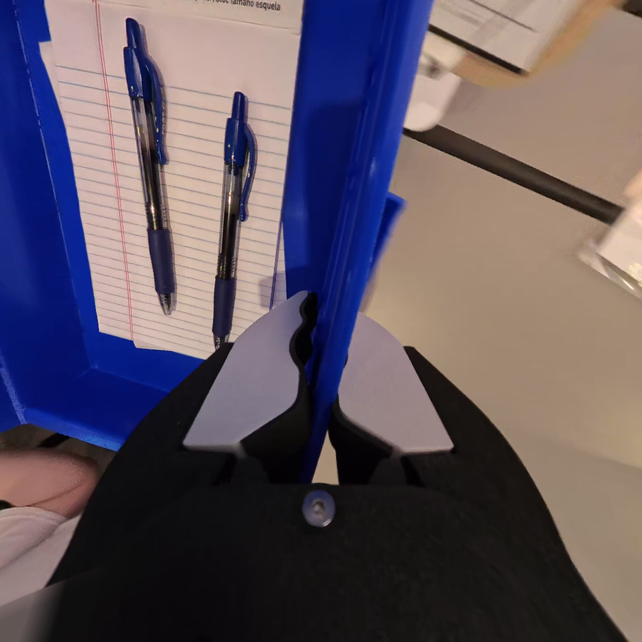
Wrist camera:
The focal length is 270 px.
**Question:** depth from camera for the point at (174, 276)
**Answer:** 183 mm

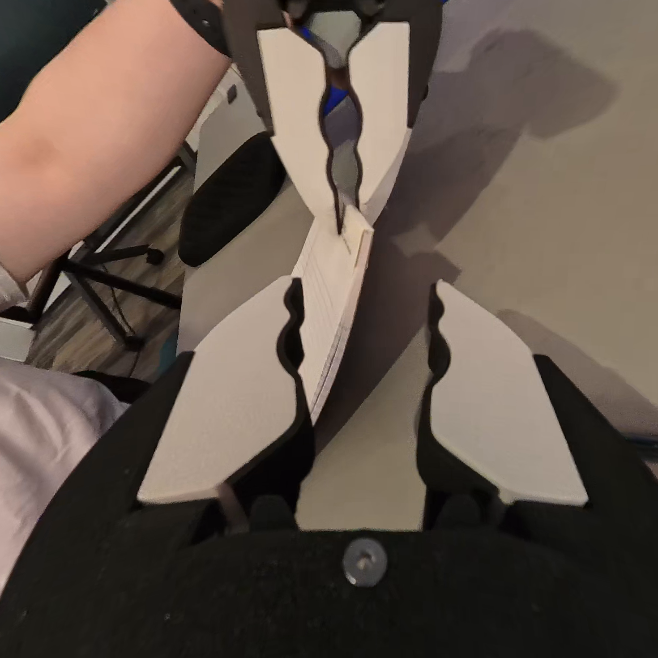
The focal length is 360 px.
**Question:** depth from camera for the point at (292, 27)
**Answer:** 157 mm

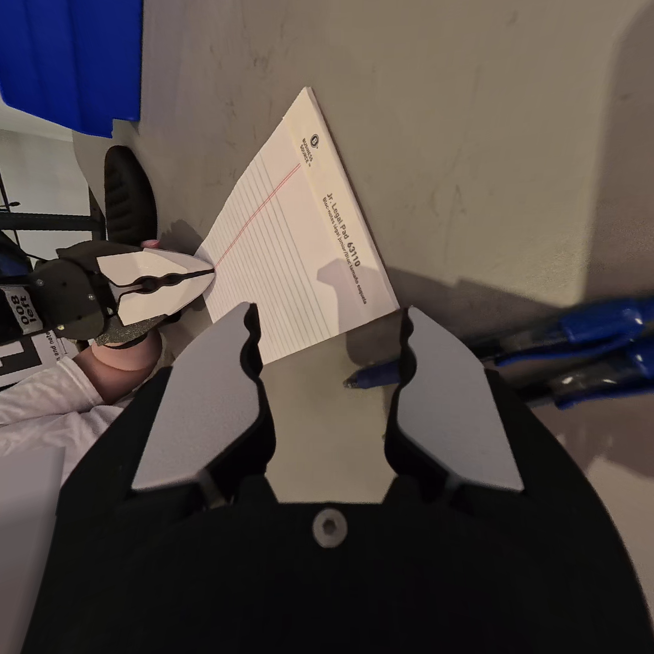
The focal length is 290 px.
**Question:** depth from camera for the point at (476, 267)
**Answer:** 118 mm

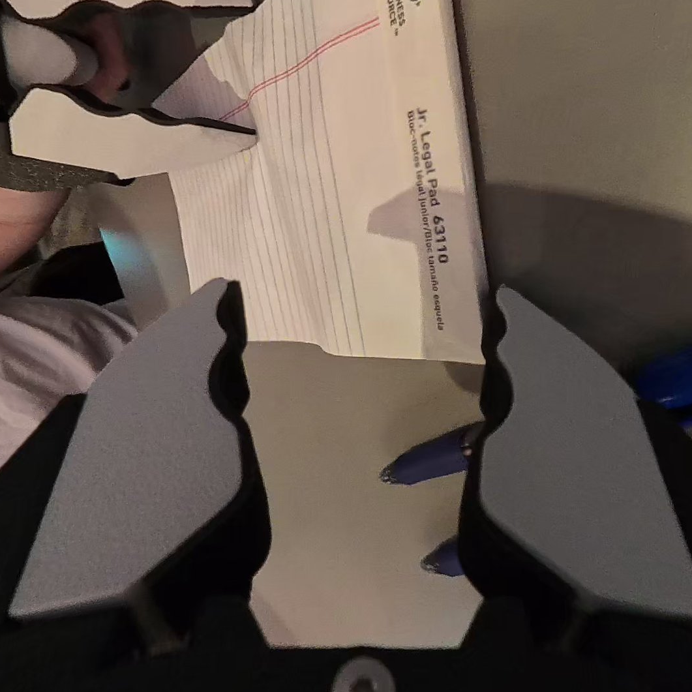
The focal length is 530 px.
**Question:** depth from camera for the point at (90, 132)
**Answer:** 202 mm

